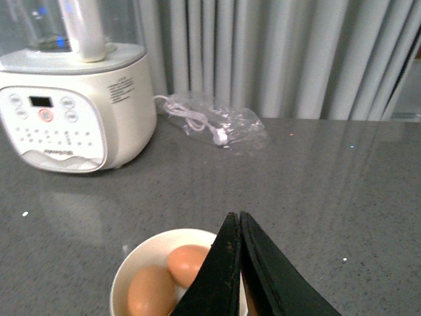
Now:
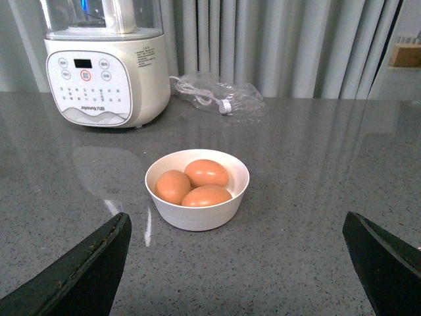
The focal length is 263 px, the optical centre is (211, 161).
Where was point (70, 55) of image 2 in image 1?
[25, 92]
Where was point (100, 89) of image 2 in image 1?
[66, 132]
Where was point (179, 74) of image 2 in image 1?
[168, 92]
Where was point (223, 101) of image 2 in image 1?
[219, 132]
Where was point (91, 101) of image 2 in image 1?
[55, 144]
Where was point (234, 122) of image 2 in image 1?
[231, 158]
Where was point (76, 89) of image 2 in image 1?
[36, 131]
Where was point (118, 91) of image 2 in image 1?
[87, 134]
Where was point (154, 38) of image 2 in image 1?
[133, 64]
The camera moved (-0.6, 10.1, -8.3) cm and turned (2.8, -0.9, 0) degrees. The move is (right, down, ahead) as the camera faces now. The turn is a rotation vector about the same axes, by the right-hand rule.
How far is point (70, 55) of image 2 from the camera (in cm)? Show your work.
In image 1: (25, 92)
Lens distortion: small
Corrected for the turn = (25, 92) rotated by (-2.8, 0.9, 0) degrees = (33, 106)
Parallax in y = 106 − 55 = 51 px
Pixels from centre = 106 − 161 = -55 px
Depth = (focal length × move down − pixels from centre × move ahead) ÷ parallax = (263 × 10.1 − (-55) × (-8.3)) ÷ 51 = (2656.3 − 456.5) ÷ 51 = 2199.8 ÷ 51 = 43.1 cm
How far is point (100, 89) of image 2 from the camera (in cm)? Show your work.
In image 1: (66, 132)
Lens distortion: small
Corrected for the turn = (66, 132) rotated by (-2.8, 0.9, 0) degrees = (72, 145)
Parallax in y = 145 − 89 = 56 px
Pixels from centre = 145 − 161 = -16 px
Depth = (focal length × move down − pixels from centre × move ahead) ÷ parallax = (263 × 10.1 − (-16) × (-8.3)) ÷ 56 = (2656.3 − 132.8) ÷ 56 = 2523.5 ÷ 56 = 45.1 cm
